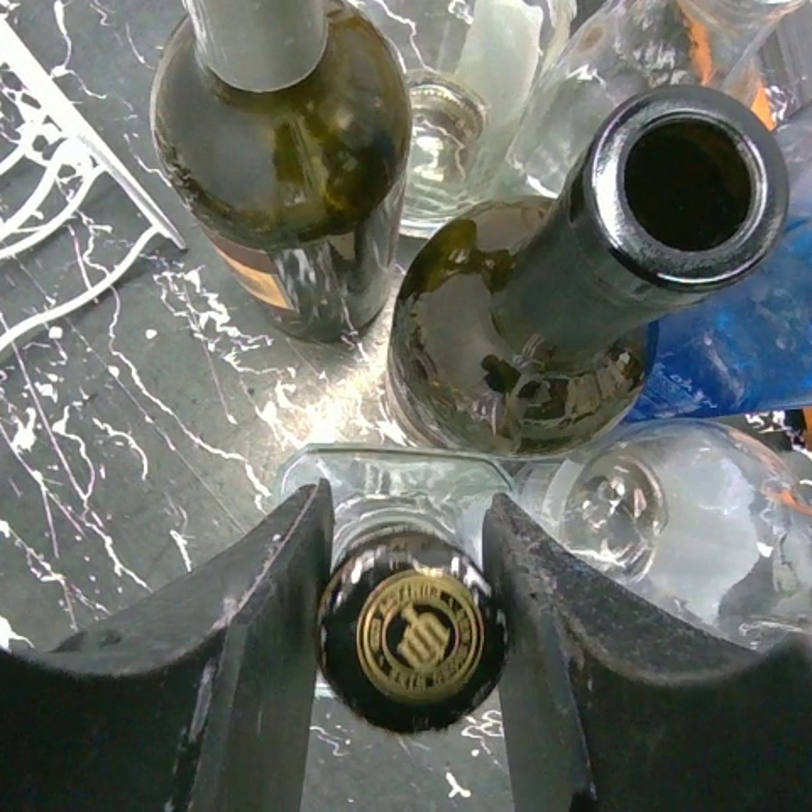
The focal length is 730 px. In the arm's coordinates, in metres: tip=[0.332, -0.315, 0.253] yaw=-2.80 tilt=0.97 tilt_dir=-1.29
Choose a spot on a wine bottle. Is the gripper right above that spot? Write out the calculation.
Wine bottle: at (410, 609)
Where the gripper would land: (403, 500)
Error right in the image: about -0.002 m
Error up in the image: about -0.015 m
Image right, in the arm's axes = (cos(yaw), sin(yaw)) = (cos(-2.80), sin(-2.80)) = (-0.942, -0.335)
Image up, in the arm's axes = (-sin(yaw), cos(yaw)) = (0.335, -0.942)
Move = error right * image right + error up * image up = -0.002 * (-0.942, -0.335) + (-0.015) * (0.335, -0.942) = (-0.003, 0.015) m
Goal = tip + move = (0.332, -0.315) + (-0.003, 0.015) = (0.329, -0.300) m
Distance to move = sqrt((-0.003)^2 + 0.015^2) = 0.015 m
Lined up (within 0.02 m)? 0.015 < 0.02, so yes
